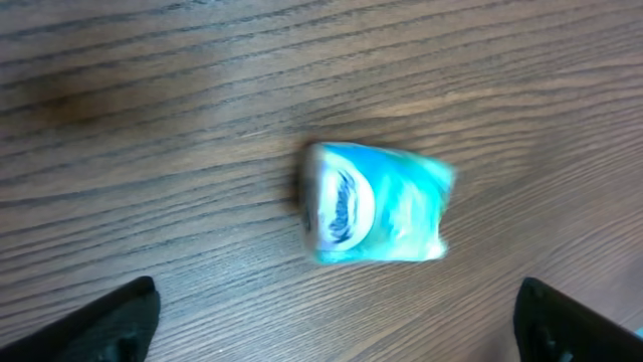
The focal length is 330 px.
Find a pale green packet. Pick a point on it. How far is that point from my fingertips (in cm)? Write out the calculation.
Where the fingertips would meet: pixel (319, 297), depth ≈ 9.5 cm
Pale green packet: pixel (376, 192), depth ≈ 15.1 cm
Forward = object depth − fingertip depth = 15.1 − 9.5 = 5.6 cm
Right of the fingertips ≈ 2.6 cm
Down from the fingertips ≈ -2.9 cm
Total distance = √(forward² + right² + down²) = √(5.6² + 2.6² + (-2.9)²) = 6.8 cm
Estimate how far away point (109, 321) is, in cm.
7.0
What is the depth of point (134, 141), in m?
0.128
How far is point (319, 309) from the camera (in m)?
0.203
